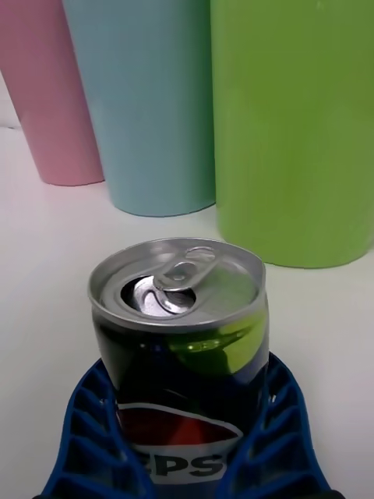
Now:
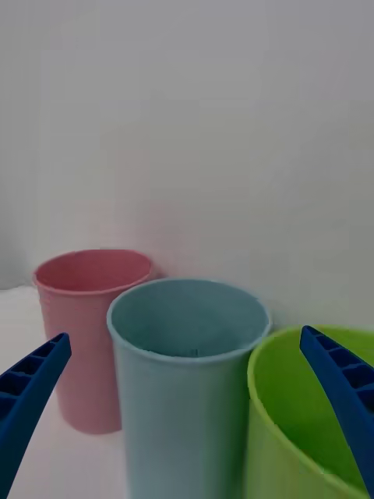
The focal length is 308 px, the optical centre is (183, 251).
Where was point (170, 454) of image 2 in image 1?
[138, 109]
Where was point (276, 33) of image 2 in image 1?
out of view
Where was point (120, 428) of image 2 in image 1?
[100, 178]
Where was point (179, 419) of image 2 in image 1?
[140, 49]
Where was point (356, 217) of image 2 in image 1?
out of view
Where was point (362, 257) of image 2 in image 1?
out of view
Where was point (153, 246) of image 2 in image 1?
out of view
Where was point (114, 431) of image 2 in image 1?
[95, 182]
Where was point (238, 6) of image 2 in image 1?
out of view
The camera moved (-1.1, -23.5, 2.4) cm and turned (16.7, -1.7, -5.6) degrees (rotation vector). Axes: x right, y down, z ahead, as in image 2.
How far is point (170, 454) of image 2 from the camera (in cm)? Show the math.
Same point in image 1: (138, 109)
Lens distortion: small
With the camera's turn undone = (138, 109) rotated by (-16.7, 1.7, 5.6) degrees = (159, 205)
Disparity in y = 205 − 454 = -249 px
Pixels from centre = 205 − 251 = -46 px
Depth = (focal length × move down − pixels from centre × move ahead) ÷ disparity = (308 × (-23.5) − (-46) × 2.4) ÷ (-249) = (-7238 − (-110.4)) ÷ (-249) = -7127.6 ÷ (-249) = 28.6 cm
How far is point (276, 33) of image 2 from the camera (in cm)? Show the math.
Same point in image 1: out of view, so can't triangulate
Depth ≈ 28.5 cm
